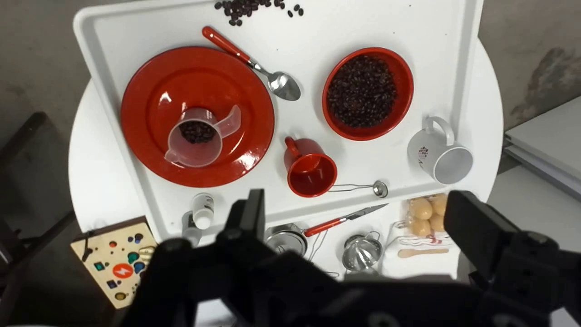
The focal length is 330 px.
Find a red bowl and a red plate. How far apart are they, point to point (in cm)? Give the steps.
Red bowl: pixel (401, 96), depth ~ 59.9 cm
Red plate: pixel (150, 122), depth ~ 57.7 cm
Offset in the image plane ~ 44.6 cm
Depth offset = 59.9 - 57.7 = 2.2 cm
Total distance = sqrt(offset in the image plane**2 + depth offset**2) = sqrt(44.6**2 + 2.2**2) = 44.7 cm
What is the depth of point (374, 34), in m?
0.583
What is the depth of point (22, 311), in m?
1.609
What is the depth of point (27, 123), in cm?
113.2
